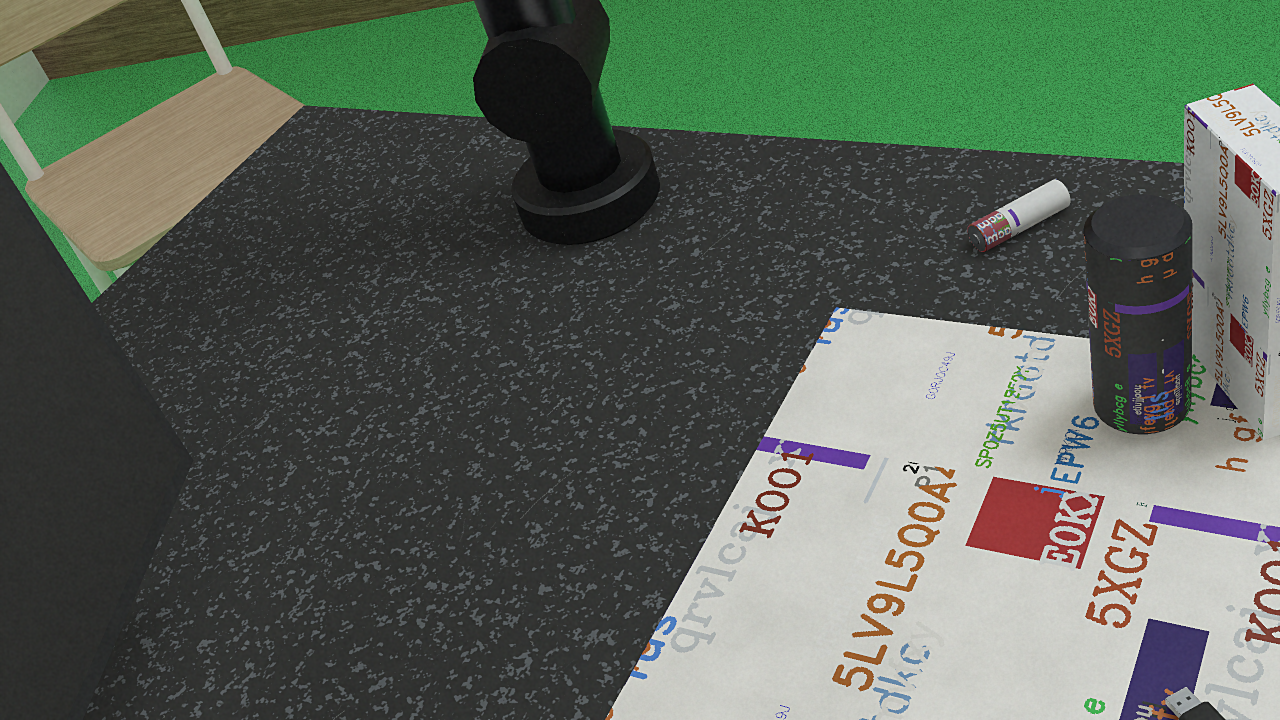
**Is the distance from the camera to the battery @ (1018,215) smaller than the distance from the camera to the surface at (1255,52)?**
yes

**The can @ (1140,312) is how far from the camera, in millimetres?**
725

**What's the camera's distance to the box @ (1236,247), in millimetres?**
719

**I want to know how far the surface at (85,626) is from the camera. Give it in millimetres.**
698

